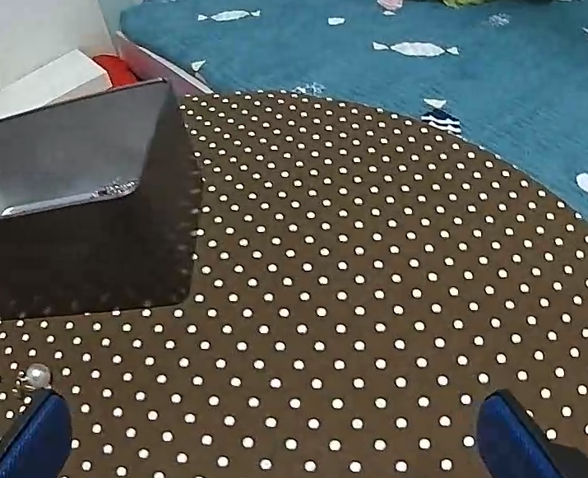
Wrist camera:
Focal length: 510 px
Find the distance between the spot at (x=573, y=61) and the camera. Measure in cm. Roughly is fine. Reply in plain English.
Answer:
Along the camera's viewing axis, the spot at (x=573, y=61) is 87 cm out.
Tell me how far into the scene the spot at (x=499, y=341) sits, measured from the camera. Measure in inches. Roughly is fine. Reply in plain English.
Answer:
The camera is separated from the spot at (x=499, y=341) by 8 in.
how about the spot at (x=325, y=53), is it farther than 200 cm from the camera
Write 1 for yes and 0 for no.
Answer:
0
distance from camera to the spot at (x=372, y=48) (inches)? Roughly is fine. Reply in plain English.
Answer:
The spot at (x=372, y=48) appears at a camera distance of 38 in.
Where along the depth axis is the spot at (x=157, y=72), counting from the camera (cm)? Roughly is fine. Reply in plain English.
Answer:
The depth of the spot at (x=157, y=72) is 121 cm.
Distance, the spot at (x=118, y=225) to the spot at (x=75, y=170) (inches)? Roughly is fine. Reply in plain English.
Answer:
The spot at (x=75, y=170) lies at a distance from the spot at (x=118, y=225) of about 4 in.
